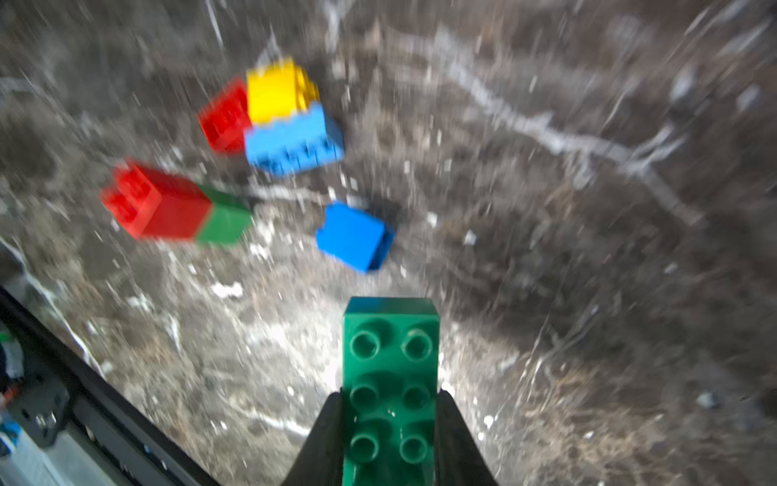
Prompt: Is the yellow brick at pixel (281, 90) small enough across to fit a 1 inch opening?
Response: No.

Prompt: dist the yellow brick at pixel (281, 90) to the long dark green lego brick at pixel (389, 328)? [inches] Say it as you would aloud.
Response: Seven inches.

Prompt: Which is closer to where the photo was taken from, the long dark green lego brick at pixel (389, 328) or the yellow brick at pixel (281, 90)?
Response: The long dark green lego brick.

